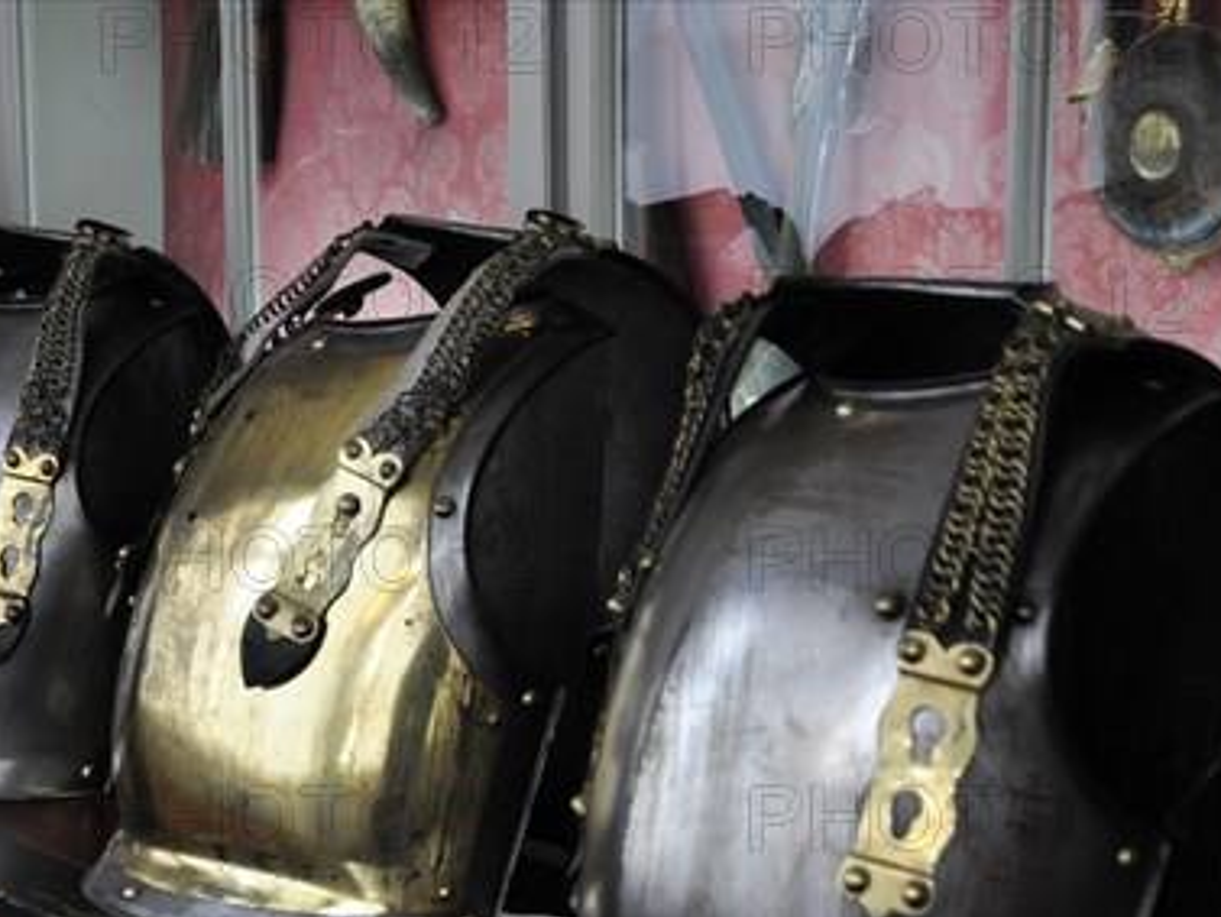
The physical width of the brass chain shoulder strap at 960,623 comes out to 3.8 centimetres.
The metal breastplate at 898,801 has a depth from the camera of 188.6 centimetres.
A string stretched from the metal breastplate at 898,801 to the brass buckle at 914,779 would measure 1.2 centimetres.
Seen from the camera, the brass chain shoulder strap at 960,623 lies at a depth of 188.8 centimetres.
